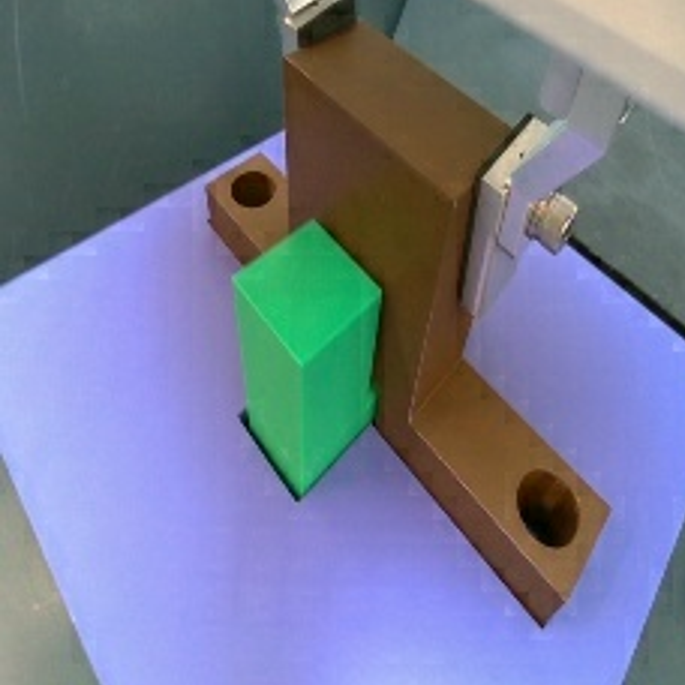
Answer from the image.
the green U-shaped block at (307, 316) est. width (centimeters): 4
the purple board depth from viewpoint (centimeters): 14
